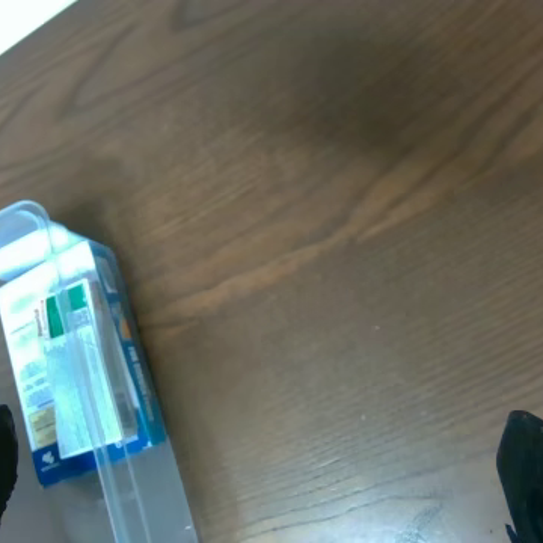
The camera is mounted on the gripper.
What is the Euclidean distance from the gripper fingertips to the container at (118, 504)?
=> roughly 25.5 cm
